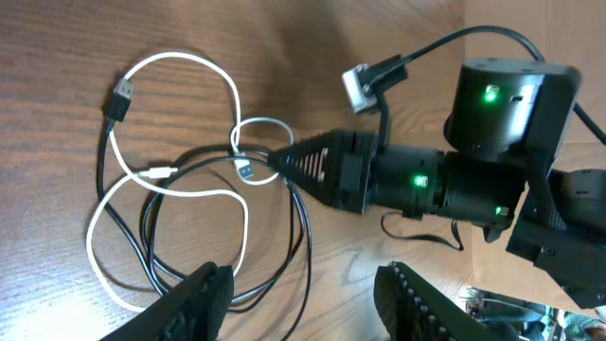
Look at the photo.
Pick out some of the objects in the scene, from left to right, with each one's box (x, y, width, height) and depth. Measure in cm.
- white cable: [86, 175, 59, 138], 24.7 cm
- black cable: [96, 117, 66, 178], 24.7 cm
- white cable: [124, 51, 117, 94], 30.7 cm
- black cable: [139, 144, 126, 136], 29.7 cm
- black cable: [140, 146, 172, 194], 27.4 cm

